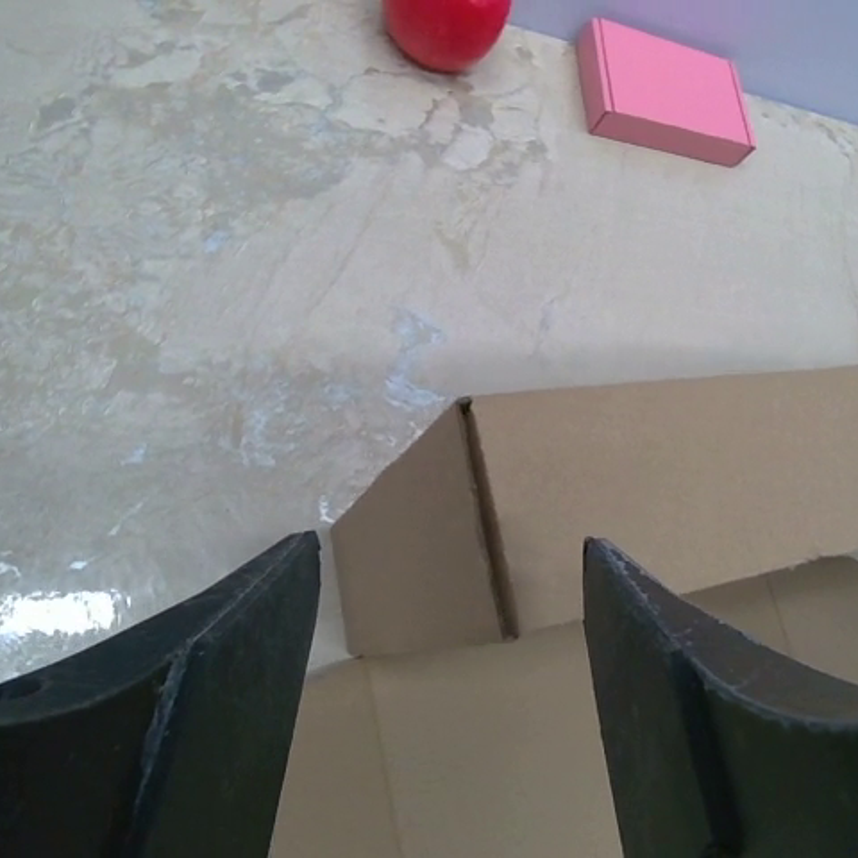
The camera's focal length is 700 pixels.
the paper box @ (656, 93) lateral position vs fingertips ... 13 cm to the right.
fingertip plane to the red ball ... 36 cm.
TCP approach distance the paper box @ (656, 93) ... 42 cm.
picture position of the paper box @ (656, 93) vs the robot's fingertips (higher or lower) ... Higher.
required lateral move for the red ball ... Left.
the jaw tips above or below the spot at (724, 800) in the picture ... Above.
